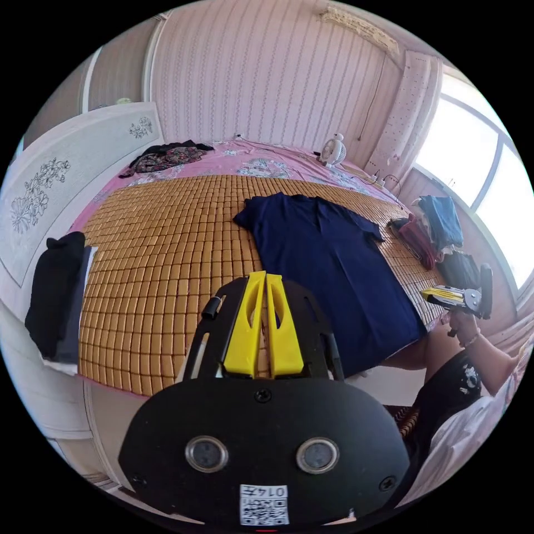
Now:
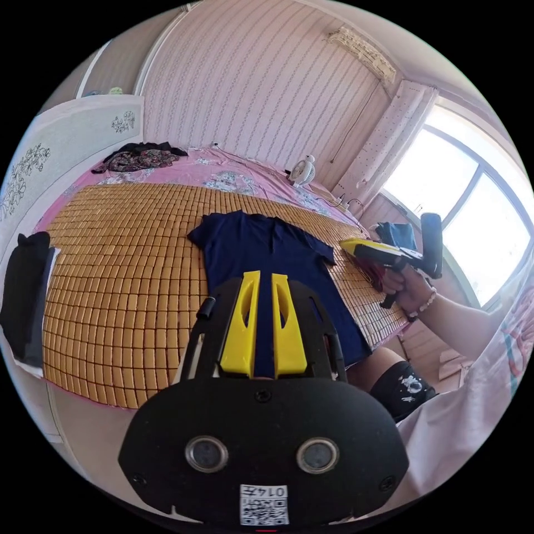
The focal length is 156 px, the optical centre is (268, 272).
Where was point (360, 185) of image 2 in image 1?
[392, 161]
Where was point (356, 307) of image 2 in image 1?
[408, 285]
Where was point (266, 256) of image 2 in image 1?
[315, 235]
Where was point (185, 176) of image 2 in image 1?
[217, 167]
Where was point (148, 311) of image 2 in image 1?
[201, 294]
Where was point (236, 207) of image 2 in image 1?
[275, 190]
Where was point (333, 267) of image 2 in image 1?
[381, 243]
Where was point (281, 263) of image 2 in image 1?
[331, 241]
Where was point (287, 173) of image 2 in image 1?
[316, 154]
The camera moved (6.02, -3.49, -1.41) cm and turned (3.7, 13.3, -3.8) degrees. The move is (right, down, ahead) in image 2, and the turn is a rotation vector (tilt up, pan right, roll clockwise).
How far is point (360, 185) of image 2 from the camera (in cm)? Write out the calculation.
Match in image 1: (392, 161)
Lens distortion: too large to triangulate
Depth ≈ 202.7 cm
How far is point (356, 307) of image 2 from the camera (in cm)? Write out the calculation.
Match in image 1: (408, 285)
Lens distortion: too large to triangulate
Depth ≈ 65.6 cm
